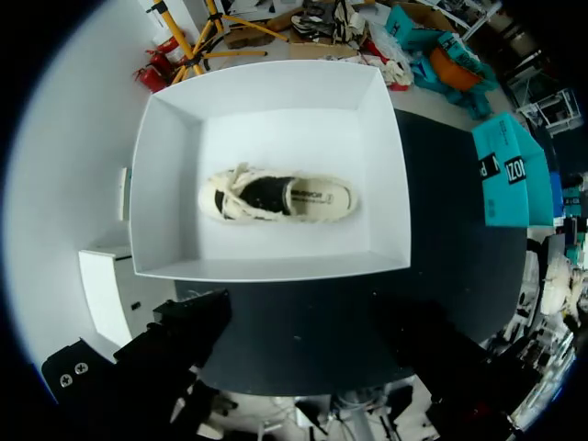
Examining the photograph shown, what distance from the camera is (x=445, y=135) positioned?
34.8 centimetres

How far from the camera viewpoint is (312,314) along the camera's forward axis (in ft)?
1.14

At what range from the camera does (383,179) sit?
265 millimetres

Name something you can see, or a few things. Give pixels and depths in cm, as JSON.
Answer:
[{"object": "white box", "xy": [166, 184], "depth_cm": 29.2}]

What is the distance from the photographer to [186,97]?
0.24 m

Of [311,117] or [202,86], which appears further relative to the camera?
[311,117]

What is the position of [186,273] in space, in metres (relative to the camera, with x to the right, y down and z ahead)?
(-0.153, 0.065, 0.228)

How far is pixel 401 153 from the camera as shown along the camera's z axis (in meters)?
0.20

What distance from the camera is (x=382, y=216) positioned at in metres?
0.28

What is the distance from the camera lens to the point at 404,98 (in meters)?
1.15

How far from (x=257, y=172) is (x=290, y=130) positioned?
13.8 centimetres

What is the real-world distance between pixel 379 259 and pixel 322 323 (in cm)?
18.2

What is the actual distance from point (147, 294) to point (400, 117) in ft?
5.32

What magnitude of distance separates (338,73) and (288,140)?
6.28 inches

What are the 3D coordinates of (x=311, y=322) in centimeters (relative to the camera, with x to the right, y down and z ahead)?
(2.5, 19.0, 34.6)

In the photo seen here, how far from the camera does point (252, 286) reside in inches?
13.56

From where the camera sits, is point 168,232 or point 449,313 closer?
point 168,232

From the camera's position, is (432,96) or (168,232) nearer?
(168,232)
